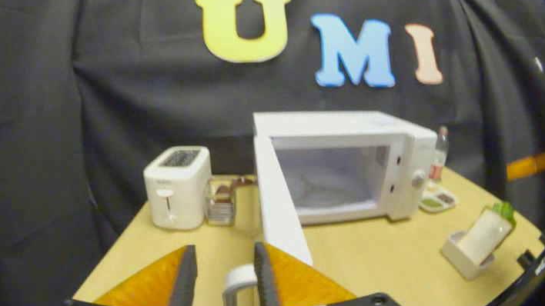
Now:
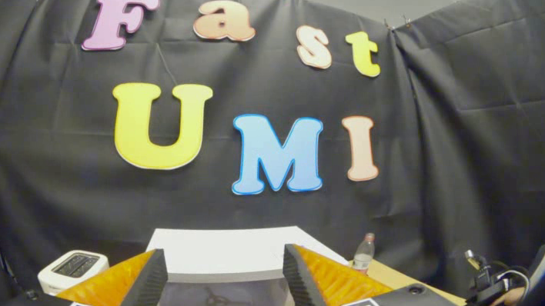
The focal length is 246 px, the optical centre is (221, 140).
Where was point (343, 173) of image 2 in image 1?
[412, 73]
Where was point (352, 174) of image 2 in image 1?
[420, 75]
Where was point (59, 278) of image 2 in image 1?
[167, 171]
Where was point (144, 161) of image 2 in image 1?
[234, 54]
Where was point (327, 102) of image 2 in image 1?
[390, 12]
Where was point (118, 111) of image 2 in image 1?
[204, 15]
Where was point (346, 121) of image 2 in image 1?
[409, 28]
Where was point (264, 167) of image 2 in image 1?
[343, 60]
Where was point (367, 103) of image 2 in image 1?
[425, 17]
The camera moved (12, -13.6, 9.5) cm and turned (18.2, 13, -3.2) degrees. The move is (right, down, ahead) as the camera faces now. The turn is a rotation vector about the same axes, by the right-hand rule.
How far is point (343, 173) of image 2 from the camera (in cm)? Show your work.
In image 1: (412, 73)
Lens distortion: too large to triangulate
Estimated depth ≈ 90.6 cm
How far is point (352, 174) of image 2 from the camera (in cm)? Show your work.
In image 1: (420, 75)
Lens distortion: too large to triangulate
Estimated depth ≈ 90.5 cm
